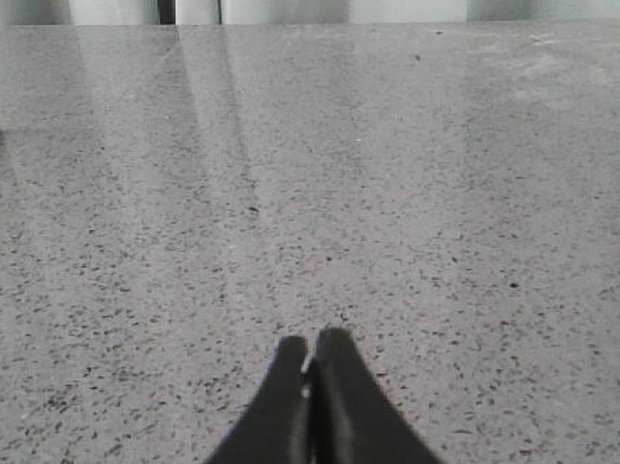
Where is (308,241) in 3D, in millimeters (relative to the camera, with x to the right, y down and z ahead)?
(-1, 4, 301)

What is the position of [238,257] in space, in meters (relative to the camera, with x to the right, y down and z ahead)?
(-0.030, 0.011, 0.293)

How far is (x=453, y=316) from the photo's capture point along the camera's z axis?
253mm

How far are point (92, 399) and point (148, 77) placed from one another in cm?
33.7

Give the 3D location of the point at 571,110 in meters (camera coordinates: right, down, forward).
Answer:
(0.160, -0.074, 0.418)

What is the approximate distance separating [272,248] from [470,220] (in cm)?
9.1

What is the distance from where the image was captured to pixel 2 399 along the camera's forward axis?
227 millimetres

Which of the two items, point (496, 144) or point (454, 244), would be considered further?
point (496, 144)

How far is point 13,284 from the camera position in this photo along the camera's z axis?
0.282 metres

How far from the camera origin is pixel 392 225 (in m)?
0.311

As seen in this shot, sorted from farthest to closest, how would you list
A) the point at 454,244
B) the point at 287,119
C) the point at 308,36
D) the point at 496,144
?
1. the point at 308,36
2. the point at 287,119
3. the point at 496,144
4. the point at 454,244

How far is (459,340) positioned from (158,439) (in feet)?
0.345

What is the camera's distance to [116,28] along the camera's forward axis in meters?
0.636

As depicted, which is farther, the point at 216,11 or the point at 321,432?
the point at 216,11

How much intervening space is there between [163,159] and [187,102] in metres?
0.093

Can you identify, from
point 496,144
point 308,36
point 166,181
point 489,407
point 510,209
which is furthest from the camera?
point 308,36

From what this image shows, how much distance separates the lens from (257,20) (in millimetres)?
637

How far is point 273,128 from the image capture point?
0.413 m

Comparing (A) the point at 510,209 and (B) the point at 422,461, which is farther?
(A) the point at 510,209

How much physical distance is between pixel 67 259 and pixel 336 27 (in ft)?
1.301

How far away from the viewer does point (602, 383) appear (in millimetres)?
222

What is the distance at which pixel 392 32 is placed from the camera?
594mm

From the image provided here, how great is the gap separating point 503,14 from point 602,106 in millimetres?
239
